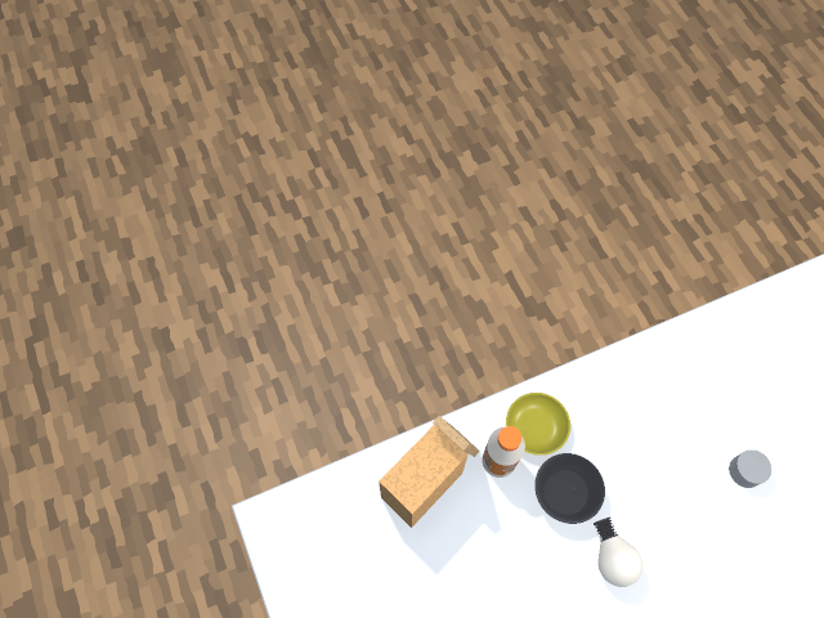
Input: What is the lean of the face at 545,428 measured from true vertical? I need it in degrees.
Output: 90
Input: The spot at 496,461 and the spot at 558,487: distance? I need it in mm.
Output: 121
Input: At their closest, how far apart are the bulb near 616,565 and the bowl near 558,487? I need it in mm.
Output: 7
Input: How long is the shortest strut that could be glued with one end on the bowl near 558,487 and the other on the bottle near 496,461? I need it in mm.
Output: 29
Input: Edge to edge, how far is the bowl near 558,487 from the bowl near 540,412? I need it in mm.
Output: 9
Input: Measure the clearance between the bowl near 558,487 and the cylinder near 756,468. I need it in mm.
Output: 191
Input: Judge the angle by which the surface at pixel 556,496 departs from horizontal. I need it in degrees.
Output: 0
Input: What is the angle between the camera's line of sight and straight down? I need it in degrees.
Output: 25
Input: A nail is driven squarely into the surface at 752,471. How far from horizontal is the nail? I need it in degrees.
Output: 90
